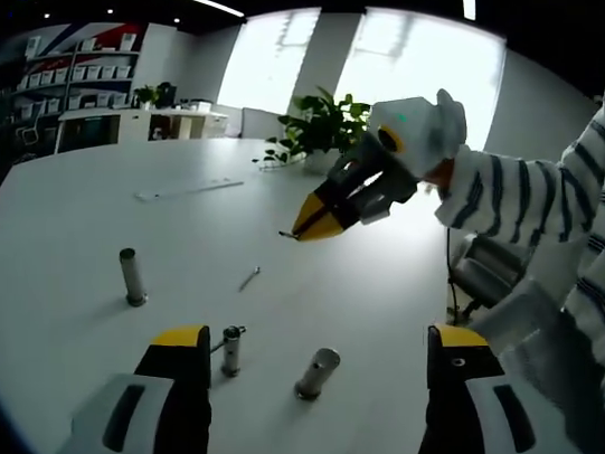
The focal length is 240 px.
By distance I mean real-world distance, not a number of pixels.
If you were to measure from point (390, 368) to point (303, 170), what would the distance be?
82.0 cm

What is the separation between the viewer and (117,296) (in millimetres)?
205

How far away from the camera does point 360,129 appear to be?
855mm

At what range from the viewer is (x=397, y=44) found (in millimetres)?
1922

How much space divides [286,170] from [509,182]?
0.769 metres

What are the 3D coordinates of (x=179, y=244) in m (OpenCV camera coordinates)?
(-0.188, 0.026, 0.328)

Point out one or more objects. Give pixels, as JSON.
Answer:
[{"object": "striped sleeve", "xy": [566, 209]}]

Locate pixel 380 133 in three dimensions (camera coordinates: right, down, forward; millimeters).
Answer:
(65, -79, 182)

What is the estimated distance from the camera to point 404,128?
6.17 inches

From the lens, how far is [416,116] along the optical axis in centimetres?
15.2

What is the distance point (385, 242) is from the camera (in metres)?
0.532

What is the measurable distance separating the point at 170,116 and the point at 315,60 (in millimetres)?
2572

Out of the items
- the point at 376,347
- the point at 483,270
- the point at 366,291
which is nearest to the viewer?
the point at 376,347

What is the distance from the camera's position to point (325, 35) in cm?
230.1

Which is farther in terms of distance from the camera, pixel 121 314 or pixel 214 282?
pixel 214 282

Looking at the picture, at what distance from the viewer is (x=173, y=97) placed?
286.8cm

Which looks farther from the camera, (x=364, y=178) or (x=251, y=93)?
(x=251, y=93)

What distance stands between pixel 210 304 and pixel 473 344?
25.6cm
